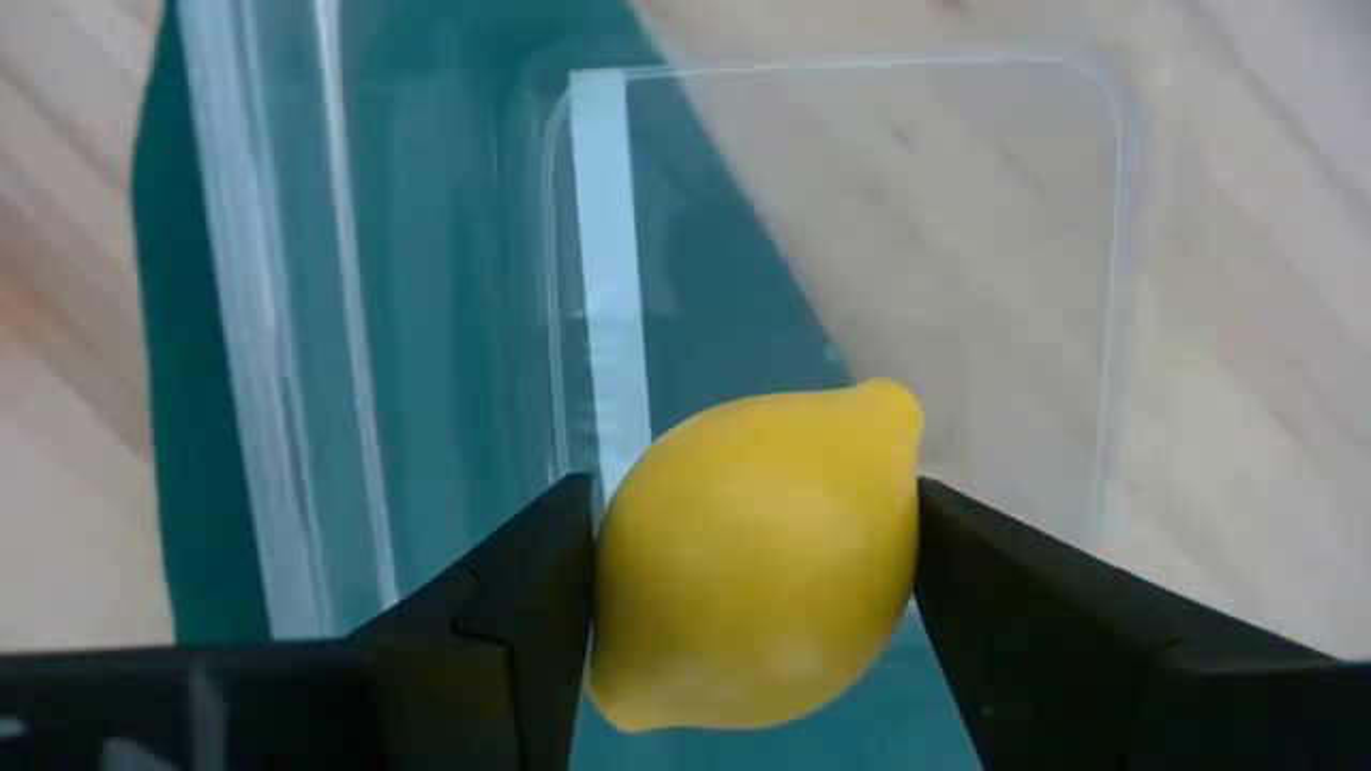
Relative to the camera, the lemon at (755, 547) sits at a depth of nine centimetres.
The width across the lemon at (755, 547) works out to four centimetres.
